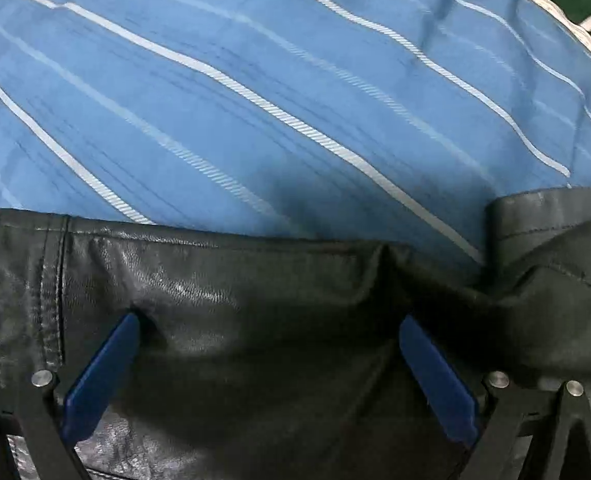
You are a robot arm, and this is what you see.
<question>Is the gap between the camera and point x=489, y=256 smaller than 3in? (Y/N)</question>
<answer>N</answer>
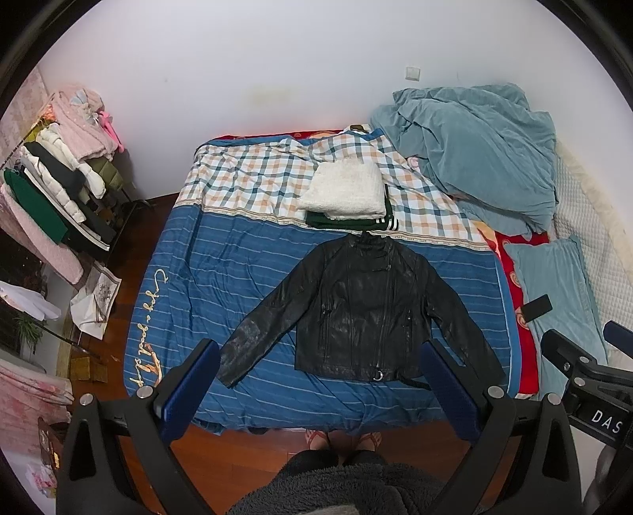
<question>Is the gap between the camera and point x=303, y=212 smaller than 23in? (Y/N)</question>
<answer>N</answer>
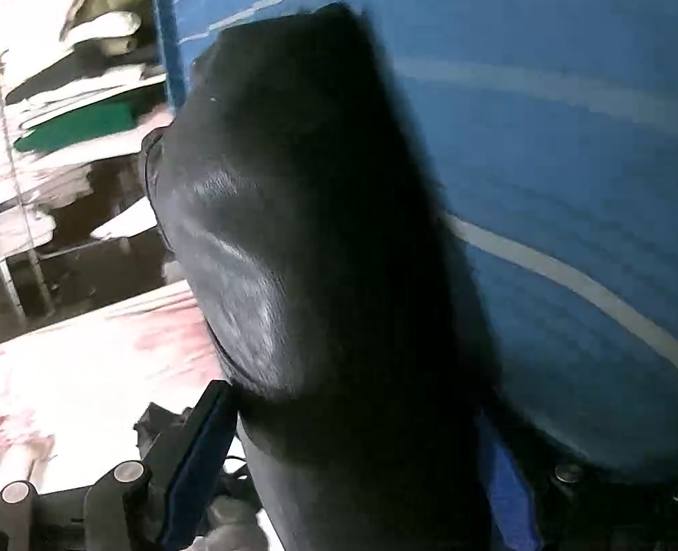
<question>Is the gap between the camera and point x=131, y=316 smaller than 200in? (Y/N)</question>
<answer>Y</answer>
